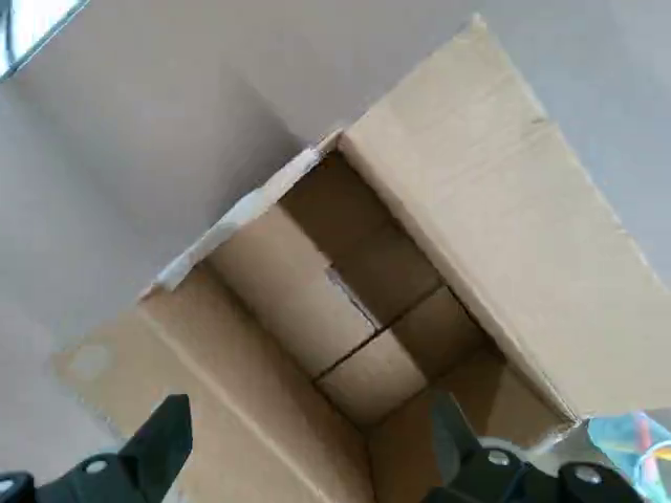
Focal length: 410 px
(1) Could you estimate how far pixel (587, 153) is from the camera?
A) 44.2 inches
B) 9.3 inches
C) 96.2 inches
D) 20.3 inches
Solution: D)
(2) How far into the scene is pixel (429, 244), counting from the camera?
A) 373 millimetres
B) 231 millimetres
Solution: A)
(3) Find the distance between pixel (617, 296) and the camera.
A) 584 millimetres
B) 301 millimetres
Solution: B)
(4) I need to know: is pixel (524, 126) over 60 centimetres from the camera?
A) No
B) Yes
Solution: A)
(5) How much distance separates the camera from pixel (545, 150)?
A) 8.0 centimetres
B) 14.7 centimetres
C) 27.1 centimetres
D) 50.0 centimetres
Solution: C)
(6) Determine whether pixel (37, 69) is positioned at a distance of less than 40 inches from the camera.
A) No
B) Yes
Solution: B)
